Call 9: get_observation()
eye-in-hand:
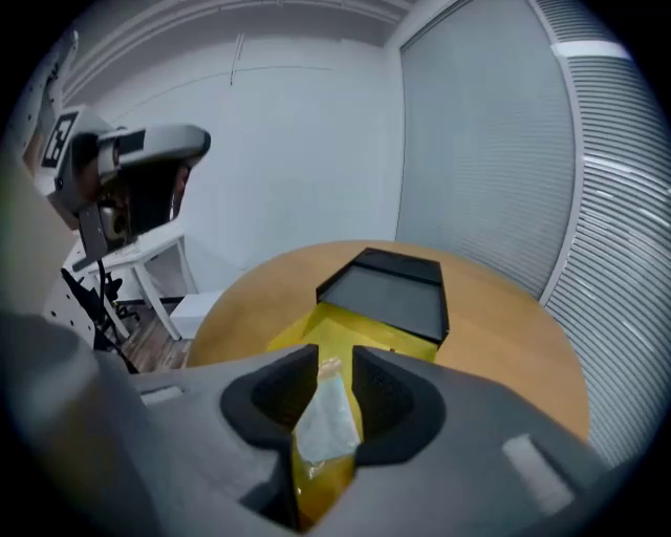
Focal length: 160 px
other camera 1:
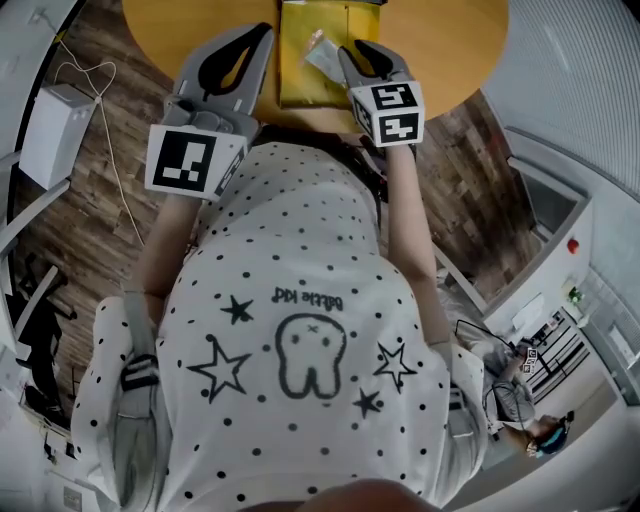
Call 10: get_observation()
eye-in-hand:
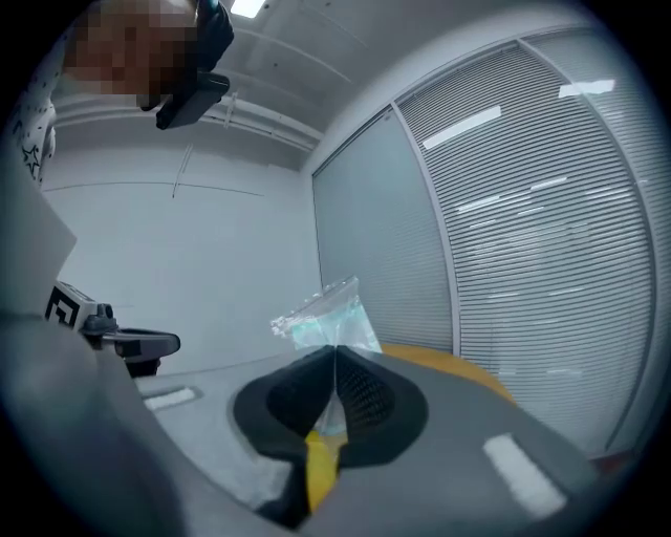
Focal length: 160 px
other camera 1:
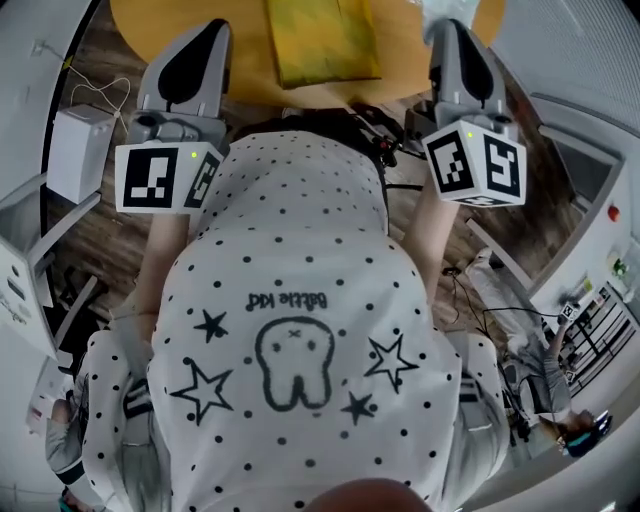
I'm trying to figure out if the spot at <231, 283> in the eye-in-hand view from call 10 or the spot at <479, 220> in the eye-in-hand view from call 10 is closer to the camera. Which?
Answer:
The spot at <479, 220> in the eye-in-hand view from call 10.
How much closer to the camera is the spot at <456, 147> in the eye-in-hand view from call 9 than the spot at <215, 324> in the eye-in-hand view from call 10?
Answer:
0.440 meters.
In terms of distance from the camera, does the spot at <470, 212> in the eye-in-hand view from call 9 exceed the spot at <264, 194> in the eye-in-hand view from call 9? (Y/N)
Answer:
N.
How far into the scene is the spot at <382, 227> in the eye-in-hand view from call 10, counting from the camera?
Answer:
Around 0.908 meters.
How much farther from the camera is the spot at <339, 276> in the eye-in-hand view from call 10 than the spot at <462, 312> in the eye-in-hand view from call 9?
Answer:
0.931 meters.
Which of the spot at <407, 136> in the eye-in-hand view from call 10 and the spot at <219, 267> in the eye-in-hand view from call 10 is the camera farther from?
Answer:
The spot at <219, 267> in the eye-in-hand view from call 10.
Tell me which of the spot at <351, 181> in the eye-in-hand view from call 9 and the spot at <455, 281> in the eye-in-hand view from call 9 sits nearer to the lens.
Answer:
The spot at <455, 281> in the eye-in-hand view from call 9.
